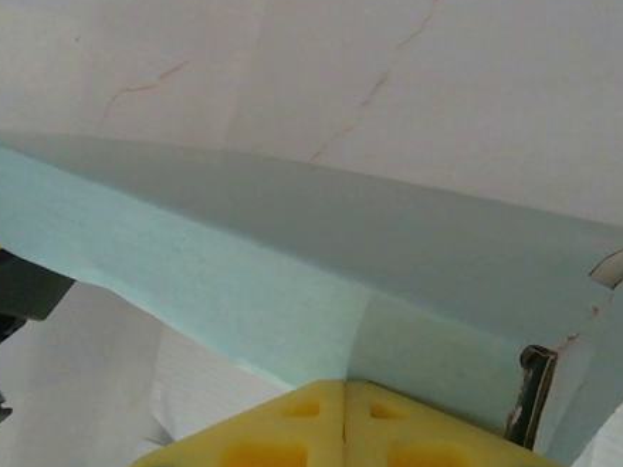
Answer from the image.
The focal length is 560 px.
Question: So how far is the green wall at pixel (314, 253) from point (471, 422)?
[A] 4 centimetres
[B] 2 centimetres
Answer: A

Question: What's the distance from my viewpoint to the green wall at pixel (314, 253)?
[A] 10 centimetres
[B] 2 centimetres
[C] 5 centimetres
[D] 1 centimetre
Answer: A

Question: Estimate depth: point (466, 205).
[A] 20 centimetres
[B] 32 centimetres
Answer: A

Question: please estimate depth for point (471, 422)
[A] 2 centimetres
[B] 8 centimetres
[C] 3 centimetres
[D] 5 centimetres
Answer: B

Question: What's the depth to point (58, 463)?
[A] 18 centimetres
[B] 39 centimetres
Answer: B

Question: What's the distance from my viewpoint to point (508, 358)?
[A] 4 centimetres
[B] 2 centimetres
[C] 1 centimetre
[D] 8 centimetres
Answer: D

Question: Out of point (538, 463) and point (213, 298), which is closer in?
[A] point (213, 298)
[B] point (538, 463)
Answer: B

